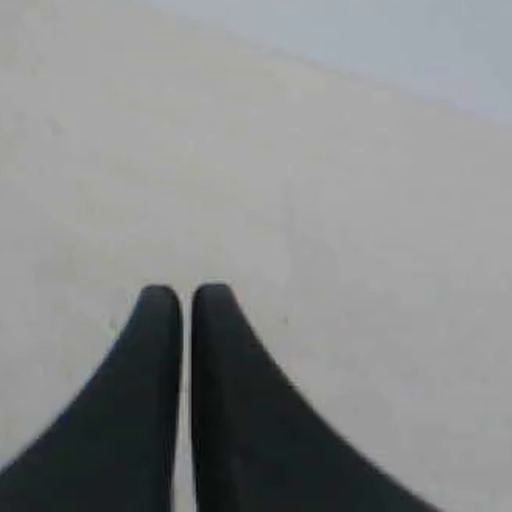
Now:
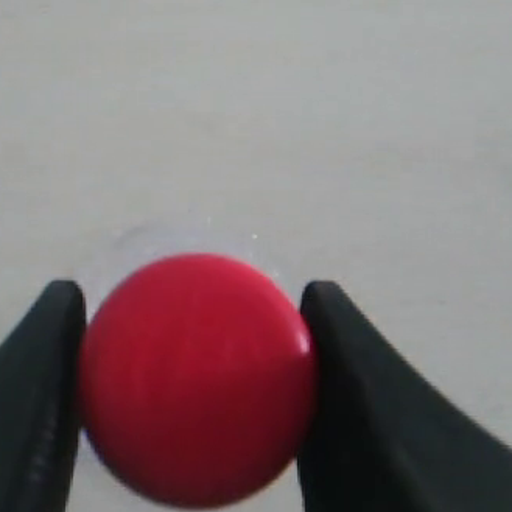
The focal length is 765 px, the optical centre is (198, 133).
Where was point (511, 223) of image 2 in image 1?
[289, 262]
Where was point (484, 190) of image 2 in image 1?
[275, 234]
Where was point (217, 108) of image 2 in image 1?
[70, 113]
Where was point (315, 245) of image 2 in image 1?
[117, 228]
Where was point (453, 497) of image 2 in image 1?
on the gripper
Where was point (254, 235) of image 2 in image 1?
[66, 206]
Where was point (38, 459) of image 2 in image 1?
on the gripper
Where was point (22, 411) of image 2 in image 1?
on the gripper
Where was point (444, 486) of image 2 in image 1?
on the gripper
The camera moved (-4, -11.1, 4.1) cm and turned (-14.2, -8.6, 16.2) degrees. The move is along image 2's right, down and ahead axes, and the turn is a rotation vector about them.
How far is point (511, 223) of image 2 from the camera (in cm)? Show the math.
Match in image 1: (289, 262)
Lens distortion: small
With the camera's turn undone = (289, 262) rotated by (14.2, 8.6, -16.2) degrees = (413, 26)
Parallax in y = 26 − 223 = -197 px
Pixels from centre = 26 − 133 = -107 px
Depth = (focal length × move down − pixels from centre × move ahead) ÷ parallax = (765 × (-11.1) − (-107) × 4.1) ÷ (-197) = (-8491.5 − (-438.7)) ÷ (-197) = -8052.8 ÷ (-197) = 40.9 cm
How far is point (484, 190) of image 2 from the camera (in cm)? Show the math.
Match in image 1: (275, 234)
Lens distortion: small
With the camera's turn undone = (275, 234) rotated by (14.2, 8.6, -16.2) degrees = (392, 3)
Parallax in y = 3 − 190 = -187 px
Pixels from centre = 3 − 133 = -130 px
Depth = (focal length × move down − pixels from centre × move ahead) ÷ parallax = (765 × (-11.1) − (-130) × 4.1) ÷ (-187) = (-8491.5 − (-533)) ÷ (-187) = -7958.5 ÷ (-187) = 42.6 cm
